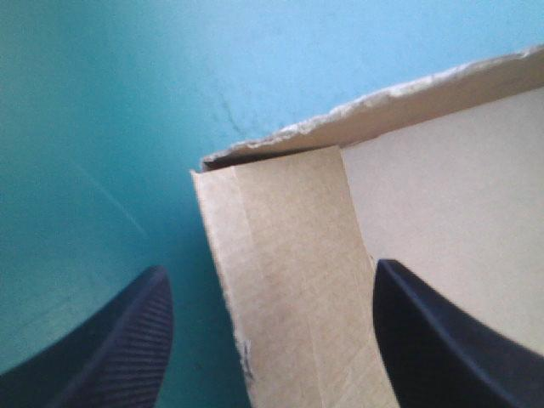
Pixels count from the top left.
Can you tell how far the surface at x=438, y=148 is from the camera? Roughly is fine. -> approximately 26 cm
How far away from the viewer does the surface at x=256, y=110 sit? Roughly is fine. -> approximately 26 cm
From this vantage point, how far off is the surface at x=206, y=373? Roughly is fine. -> approximately 26 cm
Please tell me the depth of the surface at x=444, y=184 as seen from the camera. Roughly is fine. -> approximately 26 cm
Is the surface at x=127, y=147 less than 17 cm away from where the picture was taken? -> no
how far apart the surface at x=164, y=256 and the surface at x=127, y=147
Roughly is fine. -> approximately 7 cm
